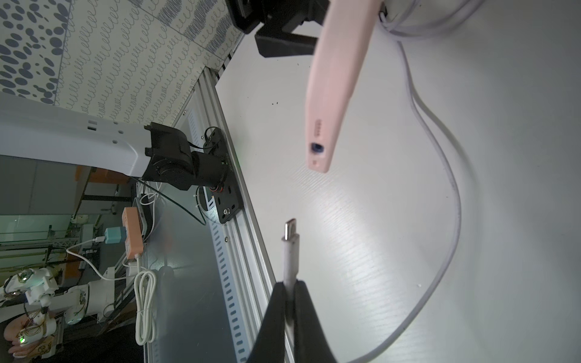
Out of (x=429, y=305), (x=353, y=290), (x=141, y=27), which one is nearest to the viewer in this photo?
(x=429, y=305)

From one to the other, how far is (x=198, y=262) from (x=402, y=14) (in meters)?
0.546

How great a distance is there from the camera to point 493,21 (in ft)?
0.605

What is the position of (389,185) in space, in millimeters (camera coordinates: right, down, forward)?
(113, 6, 224)

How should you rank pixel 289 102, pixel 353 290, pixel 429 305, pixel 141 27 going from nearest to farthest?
pixel 429 305, pixel 353 290, pixel 289 102, pixel 141 27

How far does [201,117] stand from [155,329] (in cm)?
57.0

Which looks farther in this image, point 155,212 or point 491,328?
point 155,212

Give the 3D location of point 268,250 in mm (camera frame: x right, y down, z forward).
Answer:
(-31, 108, 331)

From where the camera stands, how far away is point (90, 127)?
26.5cm

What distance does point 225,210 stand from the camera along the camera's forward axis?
39.9cm

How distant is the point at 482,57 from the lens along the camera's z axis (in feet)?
0.612

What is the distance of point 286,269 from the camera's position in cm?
8.9

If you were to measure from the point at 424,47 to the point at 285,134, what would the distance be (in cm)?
20.2

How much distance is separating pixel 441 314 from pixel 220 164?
38.7cm

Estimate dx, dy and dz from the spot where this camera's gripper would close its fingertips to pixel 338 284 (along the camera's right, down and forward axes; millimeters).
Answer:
(62, 69, 153)

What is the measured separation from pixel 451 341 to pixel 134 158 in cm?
41.9

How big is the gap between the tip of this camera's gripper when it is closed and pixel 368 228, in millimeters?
167

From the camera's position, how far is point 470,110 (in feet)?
0.615

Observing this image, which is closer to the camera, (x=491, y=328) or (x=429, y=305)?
(x=491, y=328)

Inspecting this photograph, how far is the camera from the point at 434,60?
21.1 centimetres

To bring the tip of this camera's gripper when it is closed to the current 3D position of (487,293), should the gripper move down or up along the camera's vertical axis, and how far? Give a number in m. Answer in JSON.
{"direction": "down", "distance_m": 0.037}

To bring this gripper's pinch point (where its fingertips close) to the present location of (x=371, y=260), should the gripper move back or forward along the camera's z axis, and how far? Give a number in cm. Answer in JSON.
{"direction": "forward", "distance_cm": 13.2}

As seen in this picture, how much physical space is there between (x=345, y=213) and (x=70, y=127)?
13.91 inches

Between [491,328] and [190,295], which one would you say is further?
[190,295]

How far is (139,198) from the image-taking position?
719 mm

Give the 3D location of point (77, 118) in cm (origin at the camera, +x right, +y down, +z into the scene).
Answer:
(-26.8, -7.2, 25.9)

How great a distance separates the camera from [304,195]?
0.977ft
